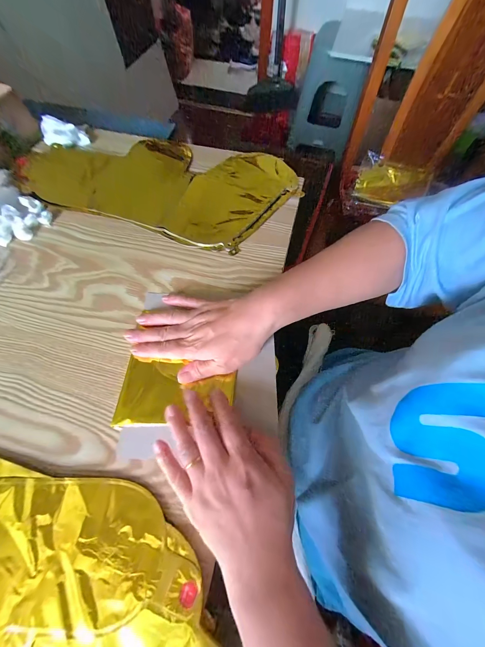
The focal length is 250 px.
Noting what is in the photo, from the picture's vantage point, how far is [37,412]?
0.274 meters

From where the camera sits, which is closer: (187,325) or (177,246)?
(187,325)

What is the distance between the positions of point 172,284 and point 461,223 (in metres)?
0.313

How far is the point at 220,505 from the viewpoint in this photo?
0.199 meters

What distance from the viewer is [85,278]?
0.341 m

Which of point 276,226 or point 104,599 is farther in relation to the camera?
point 276,226

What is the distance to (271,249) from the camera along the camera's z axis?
358 mm

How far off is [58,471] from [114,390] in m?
0.088

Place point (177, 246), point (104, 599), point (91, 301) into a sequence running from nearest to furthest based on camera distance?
1. point (104, 599)
2. point (91, 301)
3. point (177, 246)

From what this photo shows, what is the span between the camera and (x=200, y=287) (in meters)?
0.334

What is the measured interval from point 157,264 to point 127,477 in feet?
0.847

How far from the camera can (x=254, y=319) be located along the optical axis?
25.4 cm

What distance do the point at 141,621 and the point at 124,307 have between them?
0.294m

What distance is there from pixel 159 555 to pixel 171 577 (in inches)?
0.75

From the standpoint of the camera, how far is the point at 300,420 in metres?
0.371

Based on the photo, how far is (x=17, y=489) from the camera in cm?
24.1

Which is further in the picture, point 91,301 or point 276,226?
point 276,226

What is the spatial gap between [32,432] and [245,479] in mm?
234

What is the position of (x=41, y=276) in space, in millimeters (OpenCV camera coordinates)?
(-277, -64, 344)

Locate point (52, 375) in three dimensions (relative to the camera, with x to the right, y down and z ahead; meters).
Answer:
(-0.221, 0.061, 0.290)

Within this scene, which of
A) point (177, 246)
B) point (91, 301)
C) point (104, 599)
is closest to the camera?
point (104, 599)

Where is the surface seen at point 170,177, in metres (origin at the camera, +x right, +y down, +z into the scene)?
(-0.118, -0.241, 0.412)

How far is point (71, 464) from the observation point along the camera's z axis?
25.1 centimetres
